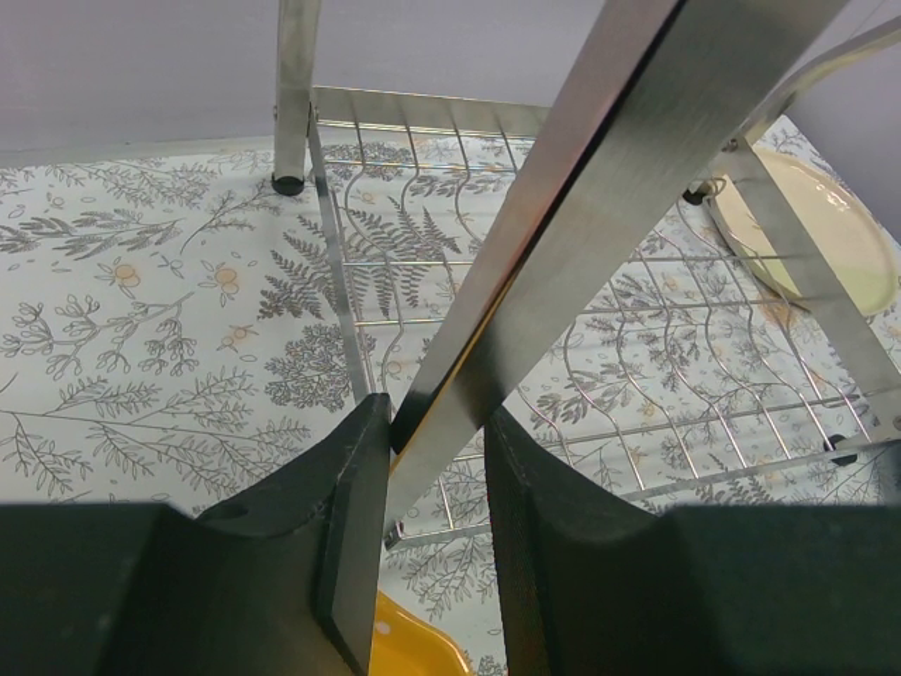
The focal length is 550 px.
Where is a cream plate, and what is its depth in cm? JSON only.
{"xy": [852, 242], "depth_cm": 55.7}
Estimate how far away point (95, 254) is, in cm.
33.2
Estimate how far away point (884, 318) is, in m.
0.522
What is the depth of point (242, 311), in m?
0.341
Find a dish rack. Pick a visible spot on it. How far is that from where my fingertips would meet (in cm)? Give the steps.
Where the fingertips would meet: pixel (434, 410), depth ~ 14.9 cm
Dish rack: pixel (686, 386), depth ~ 41.1 cm
Ahead = object depth - fingertip depth = 41.1 - 14.9 = 26.2 cm
Right of the fingertips ~ 18.6 cm
Down from the fingertips ~ 1.4 cm
Total distance = sqrt(ahead**2 + right**2 + down**2) = sqrt(26.2**2 + 18.6**2 + 1.4**2) = 32.2 cm
